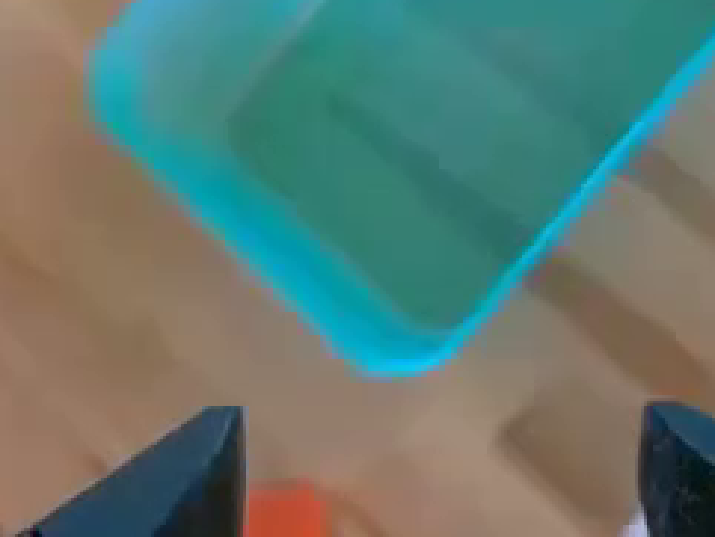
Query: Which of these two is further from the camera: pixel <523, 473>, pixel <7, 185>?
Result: pixel <7, 185>
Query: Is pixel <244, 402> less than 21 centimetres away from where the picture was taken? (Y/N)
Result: N
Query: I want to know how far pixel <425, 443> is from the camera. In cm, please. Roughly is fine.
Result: 30
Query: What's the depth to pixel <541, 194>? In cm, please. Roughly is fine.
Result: 29
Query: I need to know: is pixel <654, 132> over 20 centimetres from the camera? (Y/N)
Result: Y
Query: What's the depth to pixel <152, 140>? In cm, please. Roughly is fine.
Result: 28
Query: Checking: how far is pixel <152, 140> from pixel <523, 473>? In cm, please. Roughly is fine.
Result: 15
